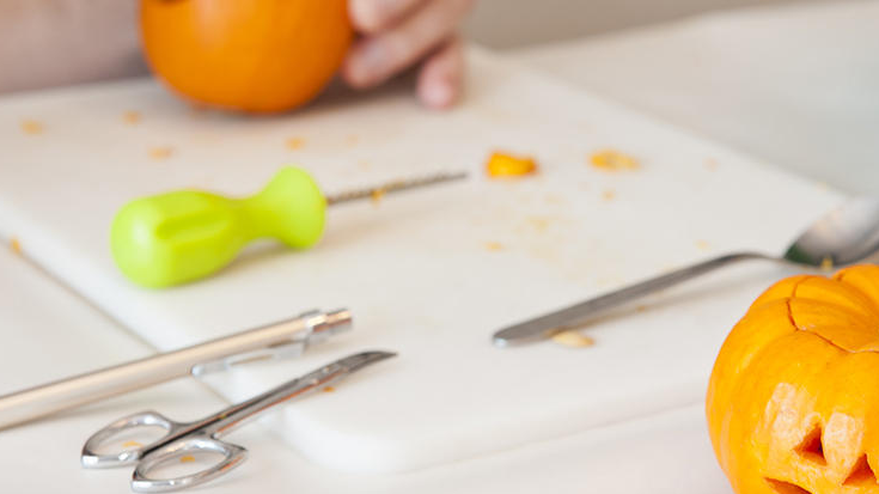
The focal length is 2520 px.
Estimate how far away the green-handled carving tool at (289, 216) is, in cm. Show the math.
Edge pixels: (110, 252), (468, 174)
Actual span parallel to the image plane ~ 11.7 cm
Span in the image = sqrt((468 - 110)**2 + (252 - 174)**2) = 366 px
Depth = focal length * actual span / span in the image = 2520 * 11.7 / 366 = 80.6 cm
